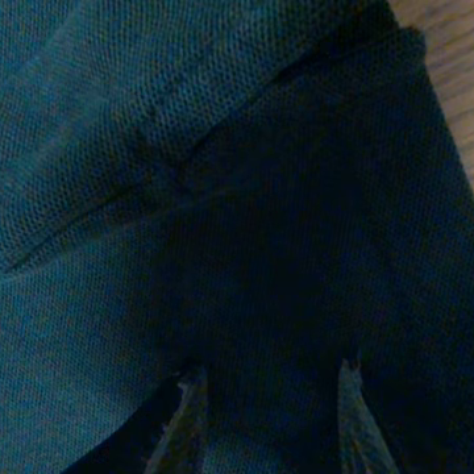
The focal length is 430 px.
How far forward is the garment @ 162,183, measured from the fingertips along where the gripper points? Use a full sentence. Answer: Moving straight along its axis, the tool tip reaches the level of the garment @ 162,183 after 0.8 in.
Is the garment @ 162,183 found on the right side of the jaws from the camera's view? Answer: No
